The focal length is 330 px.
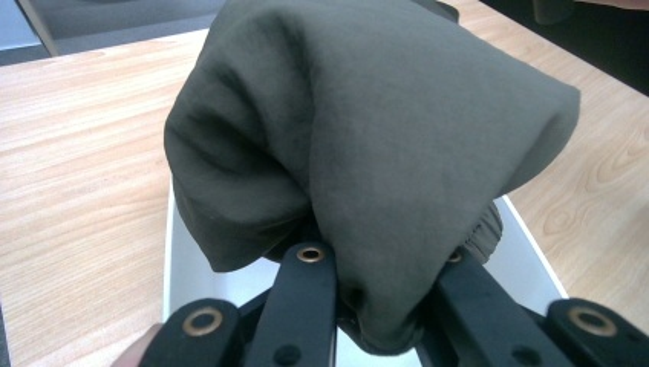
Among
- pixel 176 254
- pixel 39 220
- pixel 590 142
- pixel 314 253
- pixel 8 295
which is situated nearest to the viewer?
pixel 314 253

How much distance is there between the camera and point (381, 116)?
0.069 m

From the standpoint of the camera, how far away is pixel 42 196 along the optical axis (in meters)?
0.274

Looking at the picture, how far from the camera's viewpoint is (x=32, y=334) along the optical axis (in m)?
0.215

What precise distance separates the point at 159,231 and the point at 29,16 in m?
1.384

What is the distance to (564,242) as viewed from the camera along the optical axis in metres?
0.322

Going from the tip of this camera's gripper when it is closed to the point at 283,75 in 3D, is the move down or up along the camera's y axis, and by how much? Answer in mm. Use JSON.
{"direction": "up", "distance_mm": 33}

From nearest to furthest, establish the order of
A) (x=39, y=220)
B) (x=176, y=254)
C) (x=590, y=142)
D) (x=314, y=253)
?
(x=314, y=253)
(x=176, y=254)
(x=39, y=220)
(x=590, y=142)

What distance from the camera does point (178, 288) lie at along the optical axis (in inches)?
6.59

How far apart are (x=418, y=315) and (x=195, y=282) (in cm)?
15.7

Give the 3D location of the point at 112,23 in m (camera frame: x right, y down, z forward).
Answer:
(-0.942, -0.708, 1.456)

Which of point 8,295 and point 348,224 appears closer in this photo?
point 348,224

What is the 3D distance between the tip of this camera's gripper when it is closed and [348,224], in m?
0.041

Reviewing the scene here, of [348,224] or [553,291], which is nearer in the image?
[348,224]

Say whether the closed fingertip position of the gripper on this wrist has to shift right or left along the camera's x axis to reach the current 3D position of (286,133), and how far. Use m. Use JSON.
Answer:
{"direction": "left", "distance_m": 0.019}

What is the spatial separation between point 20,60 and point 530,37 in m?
1.618

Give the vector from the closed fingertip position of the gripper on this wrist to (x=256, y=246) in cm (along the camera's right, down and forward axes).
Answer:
(-3.2, 1.3, -0.6)

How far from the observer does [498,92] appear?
0.223ft

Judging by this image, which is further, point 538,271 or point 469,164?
point 538,271

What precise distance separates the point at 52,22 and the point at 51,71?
1.453m

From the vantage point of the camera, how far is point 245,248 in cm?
10.7

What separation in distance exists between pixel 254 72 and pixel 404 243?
51 mm

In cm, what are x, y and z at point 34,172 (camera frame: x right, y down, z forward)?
(-25.4, -1.0, 28.7)

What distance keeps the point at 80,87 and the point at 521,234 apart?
1.436 feet

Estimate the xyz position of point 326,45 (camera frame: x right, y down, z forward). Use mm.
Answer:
(0, -30, 71)

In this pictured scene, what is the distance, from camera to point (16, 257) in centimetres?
24.2

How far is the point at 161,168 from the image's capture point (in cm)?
30.8
